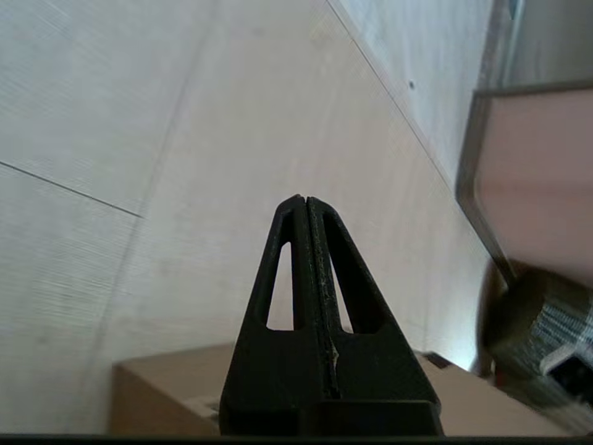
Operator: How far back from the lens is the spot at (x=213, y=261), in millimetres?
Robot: Around 326 mm.
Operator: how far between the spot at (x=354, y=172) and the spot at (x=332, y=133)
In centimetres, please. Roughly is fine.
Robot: About 7 cm apart.
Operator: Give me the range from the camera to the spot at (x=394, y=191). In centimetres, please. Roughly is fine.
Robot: 60 cm or so.
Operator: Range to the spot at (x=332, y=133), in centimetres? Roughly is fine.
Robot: Depth: 44 cm.
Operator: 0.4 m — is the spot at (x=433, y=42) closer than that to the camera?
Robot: No.
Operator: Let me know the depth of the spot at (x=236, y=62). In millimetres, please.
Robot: 326 mm or so.
